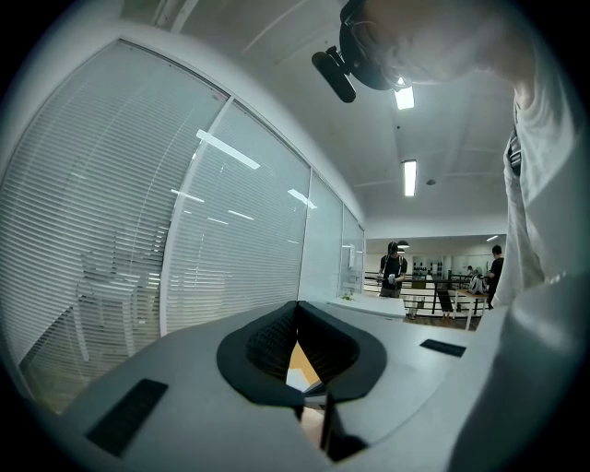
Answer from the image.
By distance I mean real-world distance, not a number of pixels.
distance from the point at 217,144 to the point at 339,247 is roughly 226 cm
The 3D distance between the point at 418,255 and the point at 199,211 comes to 1131 cm.
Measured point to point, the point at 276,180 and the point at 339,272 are 195 cm apart.
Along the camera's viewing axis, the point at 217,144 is 76 cm out.
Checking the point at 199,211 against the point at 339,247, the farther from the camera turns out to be the point at 339,247.
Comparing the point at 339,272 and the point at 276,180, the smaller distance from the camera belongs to the point at 276,180.
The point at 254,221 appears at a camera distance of 101 cm.
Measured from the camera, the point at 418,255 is 756 cm away.
